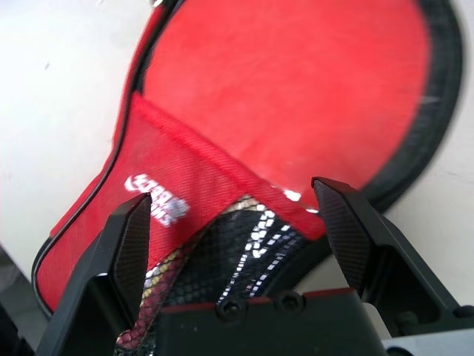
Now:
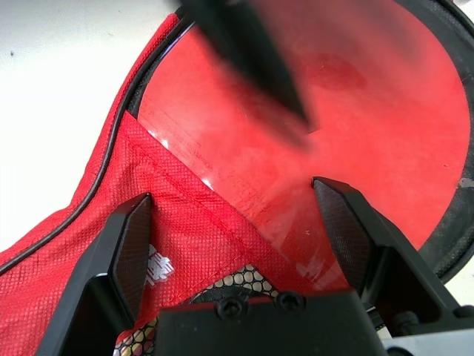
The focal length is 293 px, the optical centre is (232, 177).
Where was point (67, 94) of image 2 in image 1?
[90, 93]
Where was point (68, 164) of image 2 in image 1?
[99, 145]
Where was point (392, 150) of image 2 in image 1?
[363, 86]
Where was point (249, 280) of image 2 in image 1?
[250, 210]
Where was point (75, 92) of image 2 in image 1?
[96, 90]
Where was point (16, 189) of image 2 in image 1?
[64, 171]
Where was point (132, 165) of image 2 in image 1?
[146, 136]
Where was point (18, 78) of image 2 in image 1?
[53, 88]
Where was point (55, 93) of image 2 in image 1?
[81, 94]
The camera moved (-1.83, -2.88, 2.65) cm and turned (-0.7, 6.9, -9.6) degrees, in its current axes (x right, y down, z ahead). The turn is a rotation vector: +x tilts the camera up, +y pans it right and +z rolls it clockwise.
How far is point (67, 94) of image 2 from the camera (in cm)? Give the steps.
In image 1: (90, 93)
Lens distortion: small
Without the rotation = (90, 93) rotated by (0.7, -6.9, 9.6) degrees = (61, 56)
Shift in y = 56 - 94 = -38 px
Pixels from centre = 56 - 177 = -121 px
Depth = (focal length * move down - pixels from centre * move ahead) / shift = (293 * (-2.88) - (-121) * 2.65) / (-38) = (-843.84 - (-320.65)) / (-38) = -523.19 / (-38) = 13.8 cm
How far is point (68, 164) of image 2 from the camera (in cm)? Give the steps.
In image 1: (99, 145)
Lens distortion: small
Without the rotation = (99, 145) rotated by (0.7, -6.9, 9.6) degrees = (62, 113)
Shift in y = 113 - 164 = -51 px
Pixels from centre = 113 - 177 = -64 px
Depth = (focal length * move down - pixels from centre * move ahead) / shift = (293 * (-2.88) - (-64) * 2.65) / (-51) = (-843.84 - (-169.6)) / (-51) = -674.24 / (-51) = 13.2 cm
